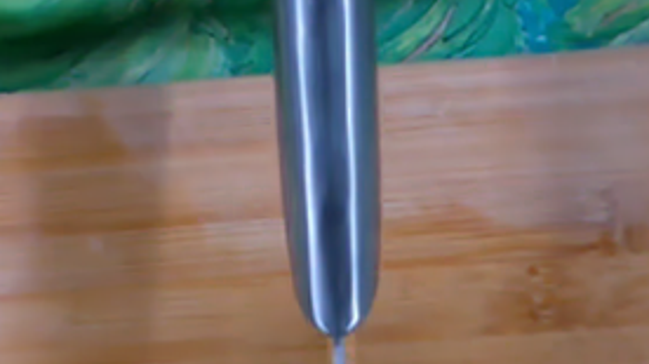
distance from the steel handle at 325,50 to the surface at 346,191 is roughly 21 mm
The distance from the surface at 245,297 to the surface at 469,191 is 70 mm.
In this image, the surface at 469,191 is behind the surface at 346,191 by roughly 142 mm.
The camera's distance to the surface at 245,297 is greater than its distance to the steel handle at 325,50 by 149 mm.
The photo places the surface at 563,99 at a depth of 297 mm.
